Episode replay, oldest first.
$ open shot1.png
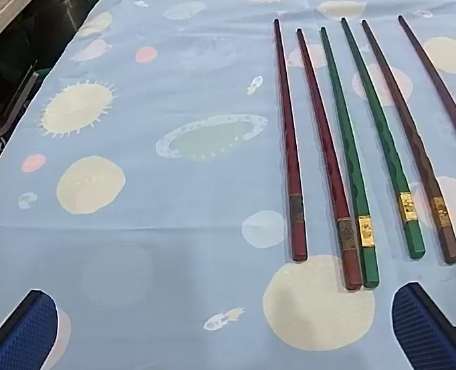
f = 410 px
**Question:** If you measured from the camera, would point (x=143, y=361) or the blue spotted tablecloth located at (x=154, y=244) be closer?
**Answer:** The nearer one is point (x=143, y=361).

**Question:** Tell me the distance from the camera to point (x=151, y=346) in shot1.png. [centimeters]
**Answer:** Maybe 18.8 cm.

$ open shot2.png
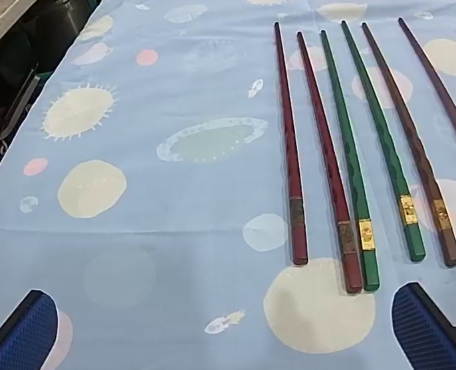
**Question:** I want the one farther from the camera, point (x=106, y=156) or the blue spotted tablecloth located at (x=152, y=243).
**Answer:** Looks like point (x=106, y=156).

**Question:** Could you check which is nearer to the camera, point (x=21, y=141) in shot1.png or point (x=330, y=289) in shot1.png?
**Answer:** That's point (x=330, y=289) in shot1.png.

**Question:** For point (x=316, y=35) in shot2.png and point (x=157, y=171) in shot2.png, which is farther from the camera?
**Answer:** Point (x=316, y=35) in shot2.png is further.

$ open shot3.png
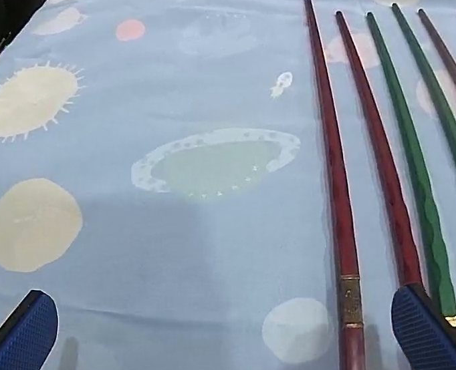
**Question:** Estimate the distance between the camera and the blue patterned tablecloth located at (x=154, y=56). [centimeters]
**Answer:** Somewhere near 23.0 cm.

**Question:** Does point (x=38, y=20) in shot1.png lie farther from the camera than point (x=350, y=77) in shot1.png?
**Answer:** Yes.

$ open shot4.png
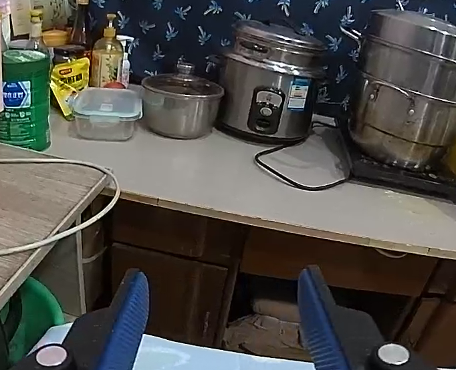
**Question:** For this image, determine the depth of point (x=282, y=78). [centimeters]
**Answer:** Approximately 87.7 cm.

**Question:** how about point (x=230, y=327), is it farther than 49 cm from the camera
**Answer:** Yes.

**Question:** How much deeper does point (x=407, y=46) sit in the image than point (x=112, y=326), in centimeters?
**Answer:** It's 64.7 cm farther away.

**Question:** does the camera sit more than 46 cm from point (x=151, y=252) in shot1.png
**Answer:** No.

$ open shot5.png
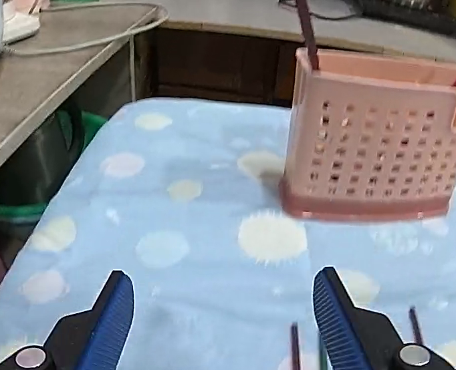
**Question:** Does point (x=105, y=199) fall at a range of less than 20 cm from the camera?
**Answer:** No.

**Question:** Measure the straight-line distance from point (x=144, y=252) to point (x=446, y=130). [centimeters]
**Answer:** It's about 28.8 cm.

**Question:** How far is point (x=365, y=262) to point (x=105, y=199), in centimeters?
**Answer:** Just about 25.0 cm.

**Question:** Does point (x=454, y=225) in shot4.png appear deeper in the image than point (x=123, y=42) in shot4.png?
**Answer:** No.

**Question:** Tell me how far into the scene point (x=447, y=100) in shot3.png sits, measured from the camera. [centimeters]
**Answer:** Looks like 19.0 cm.

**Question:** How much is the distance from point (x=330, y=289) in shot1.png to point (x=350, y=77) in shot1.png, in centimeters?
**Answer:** I'd say 17.2 cm.

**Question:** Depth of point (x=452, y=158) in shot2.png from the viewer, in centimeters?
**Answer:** It's 23.4 cm away.

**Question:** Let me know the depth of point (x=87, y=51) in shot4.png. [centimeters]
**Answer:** It's 100.2 cm away.

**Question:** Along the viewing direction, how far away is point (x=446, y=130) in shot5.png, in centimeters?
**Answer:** Estimated at 33.2 cm.

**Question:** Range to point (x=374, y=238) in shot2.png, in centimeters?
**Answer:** It's about 21.0 cm away.

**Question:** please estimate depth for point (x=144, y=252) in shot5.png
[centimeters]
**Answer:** 34.1 cm.

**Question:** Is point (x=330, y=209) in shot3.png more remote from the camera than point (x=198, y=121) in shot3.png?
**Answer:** No.

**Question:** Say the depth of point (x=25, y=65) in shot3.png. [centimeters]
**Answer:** About 24.1 cm.

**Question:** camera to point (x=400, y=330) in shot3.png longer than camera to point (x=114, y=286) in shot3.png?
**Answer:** No.

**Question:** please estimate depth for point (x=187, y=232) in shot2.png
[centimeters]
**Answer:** 23.1 cm, roughly.

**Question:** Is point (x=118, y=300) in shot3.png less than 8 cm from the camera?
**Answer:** No.

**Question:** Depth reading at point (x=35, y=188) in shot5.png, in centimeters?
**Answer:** 65.7 cm, roughly.

